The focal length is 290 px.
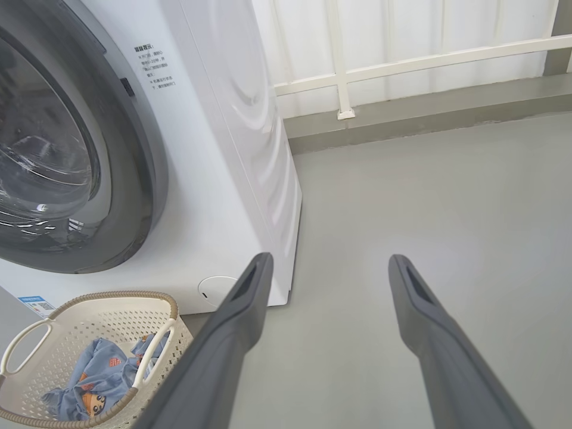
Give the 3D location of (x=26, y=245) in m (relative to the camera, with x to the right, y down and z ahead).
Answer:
(-0.418, 0.050, 0.517)

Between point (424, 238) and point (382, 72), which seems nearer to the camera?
point (424, 238)

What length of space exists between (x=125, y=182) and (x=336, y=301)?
1.382ft

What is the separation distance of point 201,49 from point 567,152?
99.6 centimetres

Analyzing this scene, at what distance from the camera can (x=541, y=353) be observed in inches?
15.88

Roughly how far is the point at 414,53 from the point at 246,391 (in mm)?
1208

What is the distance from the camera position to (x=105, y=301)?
610mm

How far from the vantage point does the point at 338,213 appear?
0.825m

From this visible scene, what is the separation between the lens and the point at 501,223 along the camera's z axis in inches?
24.60

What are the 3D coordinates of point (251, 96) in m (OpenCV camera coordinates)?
(-0.059, -0.210, 0.538)

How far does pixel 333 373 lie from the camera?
485 millimetres

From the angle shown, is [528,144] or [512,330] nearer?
[512,330]

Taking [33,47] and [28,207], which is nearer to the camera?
[33,47]

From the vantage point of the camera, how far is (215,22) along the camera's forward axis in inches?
16.28

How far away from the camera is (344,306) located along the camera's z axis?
578 mm

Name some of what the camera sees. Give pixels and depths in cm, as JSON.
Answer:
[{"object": "white railing", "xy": [338, 60], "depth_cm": 106.2}]

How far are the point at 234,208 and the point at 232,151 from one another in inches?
3.32

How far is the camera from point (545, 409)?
13.83 inches
